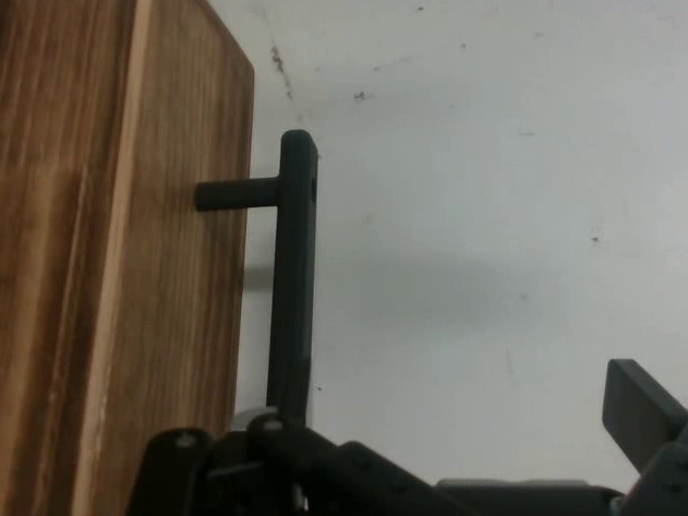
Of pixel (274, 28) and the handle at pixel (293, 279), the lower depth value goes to the handle at pixel (293, 279).
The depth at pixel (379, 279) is 14in.
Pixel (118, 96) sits 10in from the camera.
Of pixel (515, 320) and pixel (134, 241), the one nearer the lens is pixel (134, 241).
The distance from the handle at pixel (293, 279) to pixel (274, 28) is 8in.
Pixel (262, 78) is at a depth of 16in.
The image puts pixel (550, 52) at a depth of 14in.
